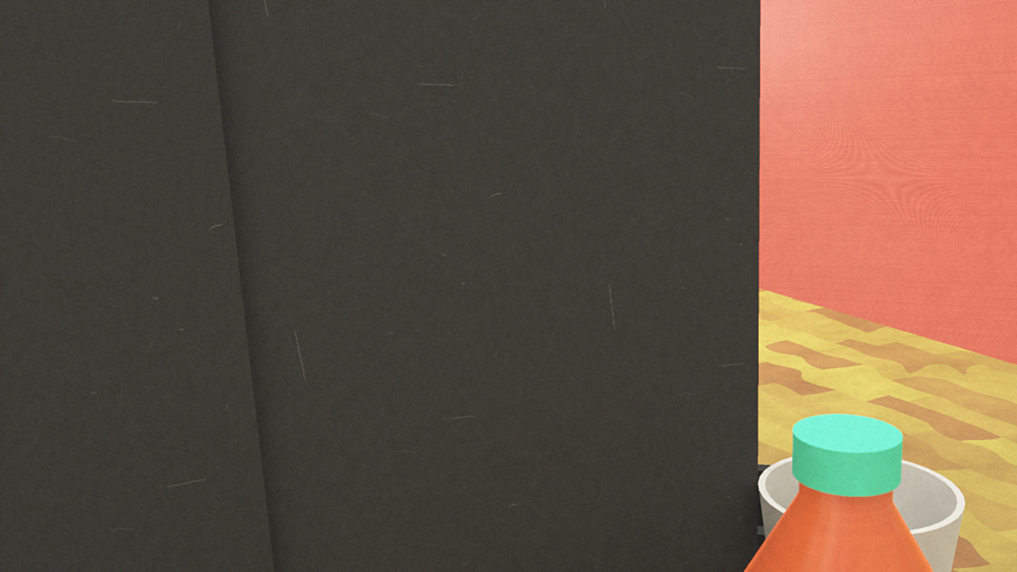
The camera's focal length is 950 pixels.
Comparing how far the point at (841, 271) and the point at (603, 369) are from the camera, the nearer is the point at (603, 369).
Between the point at (763, 180) and the point at (340, 565), the lens is nearest to the point at (340, 565).
The vector from the point at (603, 369) to the point at (340, 565) has a length of 0.133m.
Measured from the camera, the farther of the point at (234, 461) and the point at (649, 491) is the point at (649, 491).
The distance from the camera to the point at (869, 179) is 3.281m.
